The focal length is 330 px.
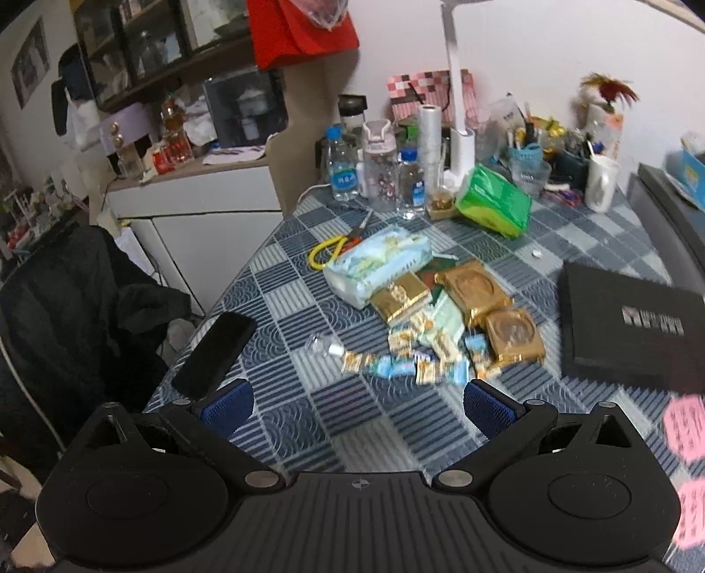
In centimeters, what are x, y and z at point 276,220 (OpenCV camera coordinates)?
(-23.4, -23.1, 87.9)

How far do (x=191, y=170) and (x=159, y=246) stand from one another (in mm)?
457

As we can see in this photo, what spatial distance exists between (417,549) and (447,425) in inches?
13.43

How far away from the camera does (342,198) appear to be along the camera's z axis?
72.7 cm

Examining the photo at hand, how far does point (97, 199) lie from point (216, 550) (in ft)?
7.762

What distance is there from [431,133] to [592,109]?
0.517 m

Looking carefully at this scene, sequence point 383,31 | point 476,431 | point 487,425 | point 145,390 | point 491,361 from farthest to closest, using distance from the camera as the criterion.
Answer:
point 383,31 > point 145,390 > point 491,361 > point 476,431 > point 487,425

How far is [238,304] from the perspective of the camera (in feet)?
1.765

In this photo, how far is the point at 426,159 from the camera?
0.619 metres

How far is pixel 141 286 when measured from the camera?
0.511 m

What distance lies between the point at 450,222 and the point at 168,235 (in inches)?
40.38

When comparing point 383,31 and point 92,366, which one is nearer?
point 92,366

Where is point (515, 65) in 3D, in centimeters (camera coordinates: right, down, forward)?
(43.8, -67.1, 67.0)

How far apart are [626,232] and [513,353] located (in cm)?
49.5

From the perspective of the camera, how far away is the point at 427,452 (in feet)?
1.083

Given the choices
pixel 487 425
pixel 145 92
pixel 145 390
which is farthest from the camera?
pixel 145 92

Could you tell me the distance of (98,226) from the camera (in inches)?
17.87

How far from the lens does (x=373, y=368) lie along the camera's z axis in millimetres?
407

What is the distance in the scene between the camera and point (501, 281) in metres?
0.492

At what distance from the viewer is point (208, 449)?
0.204 ft

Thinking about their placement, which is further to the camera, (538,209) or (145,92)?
(145,92)

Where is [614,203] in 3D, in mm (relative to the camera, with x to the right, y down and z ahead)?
(643, -253, 622)

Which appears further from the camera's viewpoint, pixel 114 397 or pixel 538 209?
pixel 538 209
